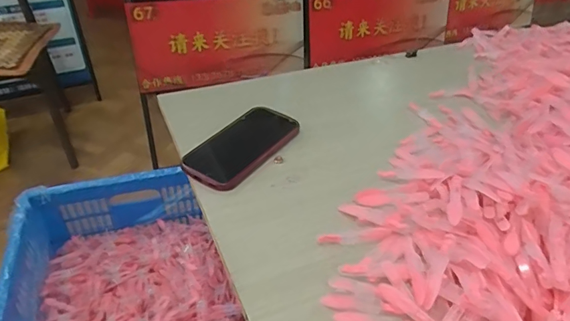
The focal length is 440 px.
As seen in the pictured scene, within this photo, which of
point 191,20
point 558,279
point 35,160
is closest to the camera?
point 558,279

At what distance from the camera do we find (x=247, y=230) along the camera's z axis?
0.46 meters

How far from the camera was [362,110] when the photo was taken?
656mm

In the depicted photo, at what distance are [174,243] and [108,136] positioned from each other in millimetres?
821

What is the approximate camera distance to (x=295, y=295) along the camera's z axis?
409mm

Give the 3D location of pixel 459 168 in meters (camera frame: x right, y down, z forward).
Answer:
(0.204, 0.009, 0.515)

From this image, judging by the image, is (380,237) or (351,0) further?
(351,0)

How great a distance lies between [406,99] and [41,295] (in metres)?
0.85

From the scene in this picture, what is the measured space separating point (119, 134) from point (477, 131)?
1.43m

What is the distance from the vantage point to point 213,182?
1.689 ft

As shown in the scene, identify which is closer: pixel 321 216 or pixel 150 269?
pixel 321 216

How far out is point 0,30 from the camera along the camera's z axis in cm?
142.6

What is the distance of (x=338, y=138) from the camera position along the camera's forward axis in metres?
0.60

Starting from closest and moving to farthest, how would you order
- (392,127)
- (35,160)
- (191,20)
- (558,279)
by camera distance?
1. (558,279)
2. (392,127)
3. (191,20)
4. (35,160)

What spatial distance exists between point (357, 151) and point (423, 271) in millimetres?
206

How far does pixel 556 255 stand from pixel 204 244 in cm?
81.9

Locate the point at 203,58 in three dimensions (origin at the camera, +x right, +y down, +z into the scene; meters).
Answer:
(-0.271, -0.338, 1.458)

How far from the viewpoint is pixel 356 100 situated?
0.68 metres

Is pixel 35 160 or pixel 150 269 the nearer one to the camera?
pixel 150 269

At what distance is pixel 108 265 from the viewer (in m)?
1.00

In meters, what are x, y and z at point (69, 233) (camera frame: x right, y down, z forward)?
(-0.519, 0.175, 1.062)

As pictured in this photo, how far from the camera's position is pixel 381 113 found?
65.0 centimetres

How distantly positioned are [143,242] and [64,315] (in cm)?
23.0
